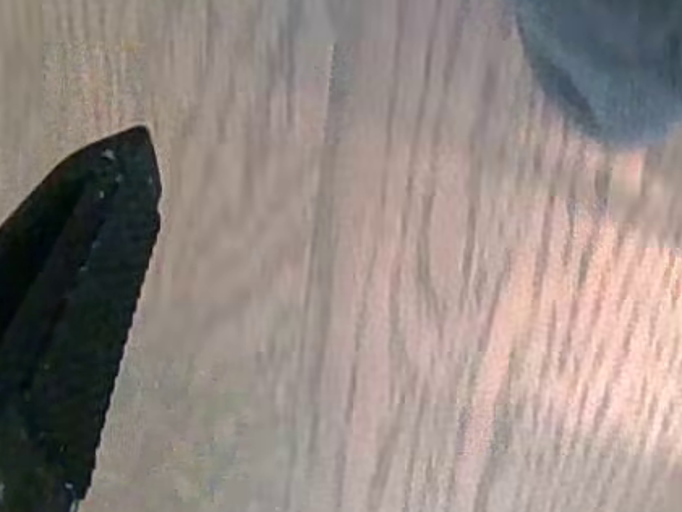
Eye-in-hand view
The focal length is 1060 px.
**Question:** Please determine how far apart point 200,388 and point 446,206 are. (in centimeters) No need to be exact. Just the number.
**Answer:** 14

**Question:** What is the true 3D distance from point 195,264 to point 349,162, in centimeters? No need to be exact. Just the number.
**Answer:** 8

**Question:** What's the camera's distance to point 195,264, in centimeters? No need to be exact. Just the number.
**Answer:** 38

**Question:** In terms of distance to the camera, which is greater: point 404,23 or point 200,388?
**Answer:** point 200,388

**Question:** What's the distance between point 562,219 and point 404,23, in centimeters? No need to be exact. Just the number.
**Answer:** 8

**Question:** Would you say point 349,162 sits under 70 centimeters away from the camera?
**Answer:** yes

